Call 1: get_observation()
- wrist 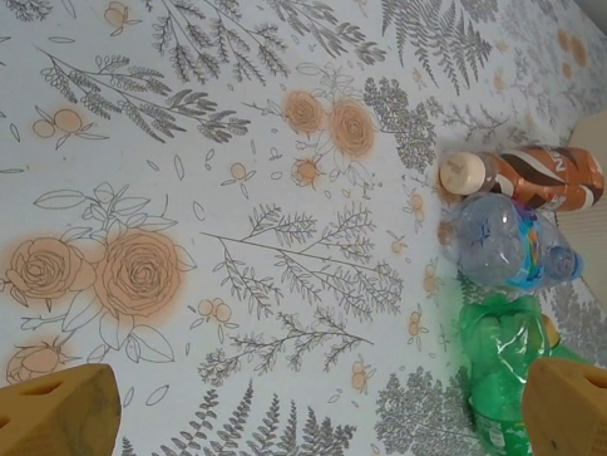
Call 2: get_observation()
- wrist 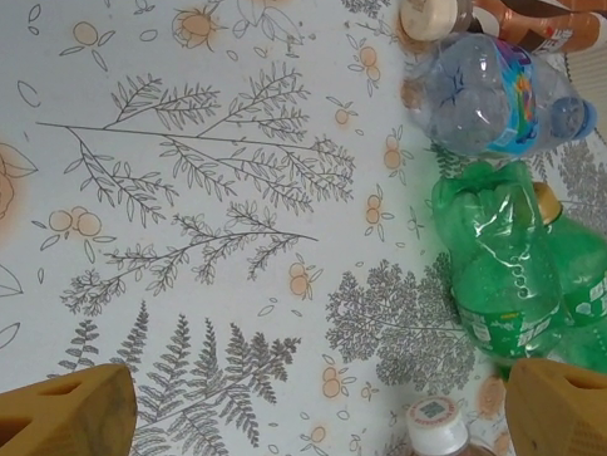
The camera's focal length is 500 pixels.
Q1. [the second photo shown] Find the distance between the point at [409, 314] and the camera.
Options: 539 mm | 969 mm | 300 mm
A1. 300 mm

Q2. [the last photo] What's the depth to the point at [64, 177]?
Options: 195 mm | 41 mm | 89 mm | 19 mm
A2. 195 mm

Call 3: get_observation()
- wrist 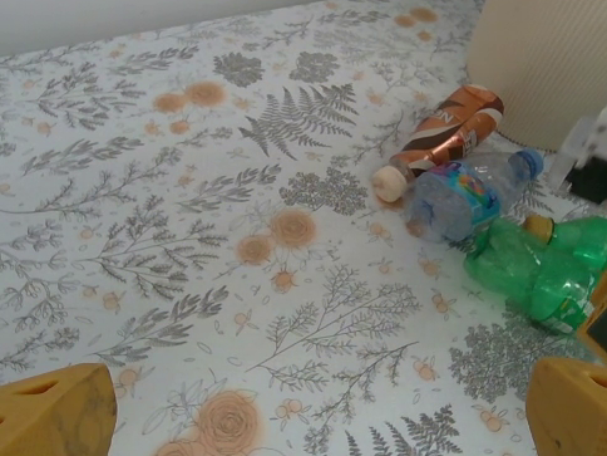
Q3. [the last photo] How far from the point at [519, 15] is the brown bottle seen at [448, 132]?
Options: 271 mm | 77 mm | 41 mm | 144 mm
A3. 144 mm

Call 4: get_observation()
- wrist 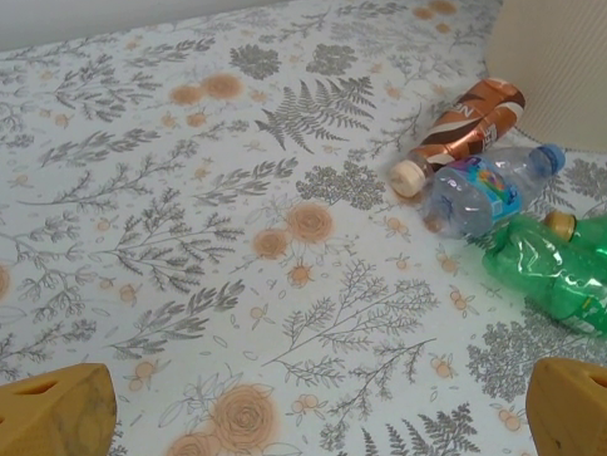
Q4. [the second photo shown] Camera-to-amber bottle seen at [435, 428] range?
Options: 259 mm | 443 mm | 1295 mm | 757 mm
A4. 259 mm

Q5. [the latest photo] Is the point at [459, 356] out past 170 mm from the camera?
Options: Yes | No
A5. Yes

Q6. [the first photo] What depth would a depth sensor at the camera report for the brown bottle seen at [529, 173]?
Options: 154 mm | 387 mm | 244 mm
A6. 387 mm

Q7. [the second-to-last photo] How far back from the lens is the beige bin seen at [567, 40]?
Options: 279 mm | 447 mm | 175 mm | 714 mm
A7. 447 mm

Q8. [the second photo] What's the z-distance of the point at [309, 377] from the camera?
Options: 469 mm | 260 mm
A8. 260 mm

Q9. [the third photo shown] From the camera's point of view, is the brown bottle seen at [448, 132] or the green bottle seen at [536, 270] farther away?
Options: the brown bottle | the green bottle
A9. the brown bottle

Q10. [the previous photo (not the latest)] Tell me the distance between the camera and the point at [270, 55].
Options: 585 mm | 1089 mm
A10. 585 mm

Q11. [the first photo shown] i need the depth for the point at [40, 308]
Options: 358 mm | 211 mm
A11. 211 mm

